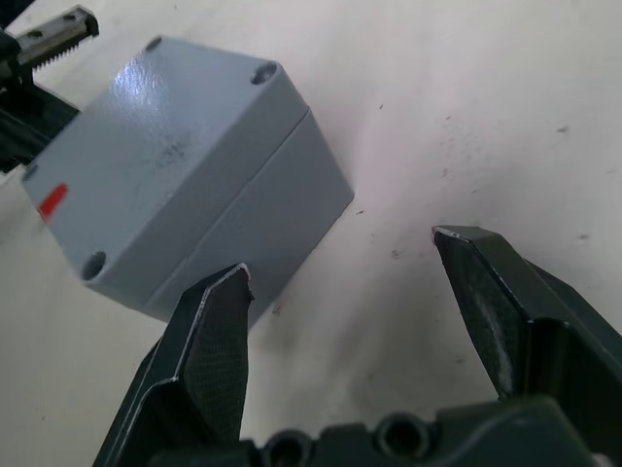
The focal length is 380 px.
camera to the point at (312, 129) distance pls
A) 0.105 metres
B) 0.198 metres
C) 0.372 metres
A
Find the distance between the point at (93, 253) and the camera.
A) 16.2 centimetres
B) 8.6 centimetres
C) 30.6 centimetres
B
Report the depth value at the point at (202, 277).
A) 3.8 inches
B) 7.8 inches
A
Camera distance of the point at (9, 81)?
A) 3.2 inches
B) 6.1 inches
B
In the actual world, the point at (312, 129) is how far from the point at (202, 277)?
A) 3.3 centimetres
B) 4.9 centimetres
B
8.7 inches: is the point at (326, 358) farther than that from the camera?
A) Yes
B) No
B
